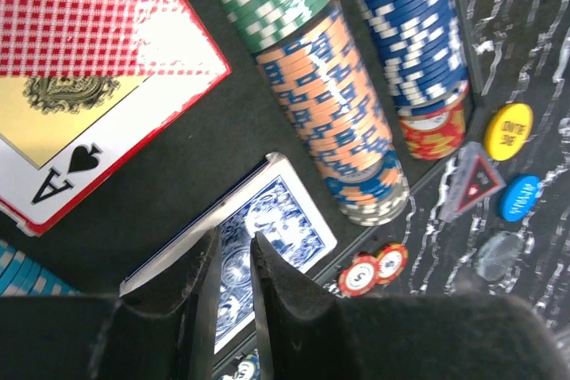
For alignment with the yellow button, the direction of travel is right.
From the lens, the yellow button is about 11 inches away.
